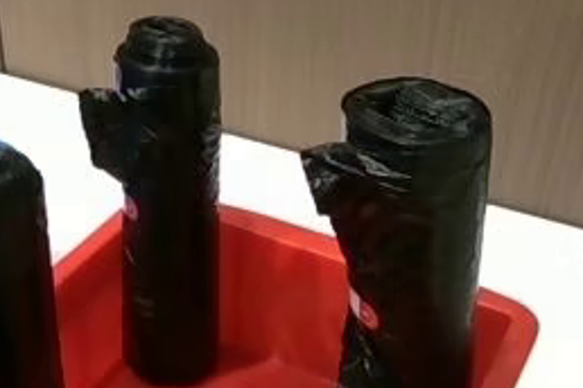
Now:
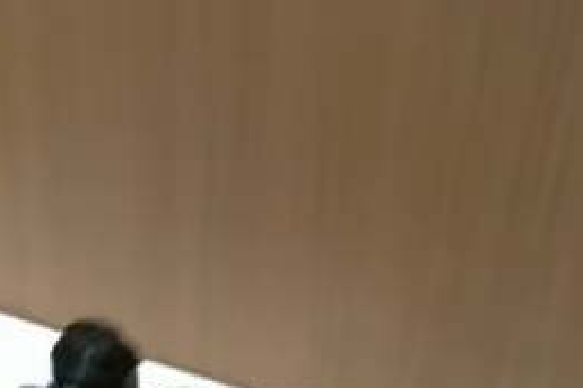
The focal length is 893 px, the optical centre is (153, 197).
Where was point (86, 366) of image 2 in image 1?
[158, 60]
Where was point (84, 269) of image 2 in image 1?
hidden
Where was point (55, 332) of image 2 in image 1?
hidden
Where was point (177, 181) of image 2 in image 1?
out of view
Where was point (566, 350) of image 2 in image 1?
out of view
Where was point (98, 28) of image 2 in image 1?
out of view
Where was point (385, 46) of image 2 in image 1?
out of view
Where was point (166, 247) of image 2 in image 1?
out of view
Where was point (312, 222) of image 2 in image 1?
out of view
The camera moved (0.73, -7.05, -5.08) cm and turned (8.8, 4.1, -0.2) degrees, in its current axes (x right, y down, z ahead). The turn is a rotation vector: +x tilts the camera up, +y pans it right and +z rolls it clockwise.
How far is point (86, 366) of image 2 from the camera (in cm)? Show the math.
In image 1: (158, 60)
Lens distortion: small
Corrected for the turn = (158, 60) rotated by (-8.8, -4.1, 0.2) degrees = (94, 198)
Shift in y = 198 - 366 = -168 px
Pixels from centre = 198 - 197 = 1 px
Depth = (focal length · move down - pixels from centre · move ahead) / shift = (893 · (-7.05) - 1 · (-5.08)) / (-168) = (-6295.65 - (-5.08)) / (-168) = -6290.57 / (-168) = 37.4 cm
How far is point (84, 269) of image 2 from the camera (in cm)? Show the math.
In image 1: hidden, so can't triangulate
Depth ≈ 65.1 cm
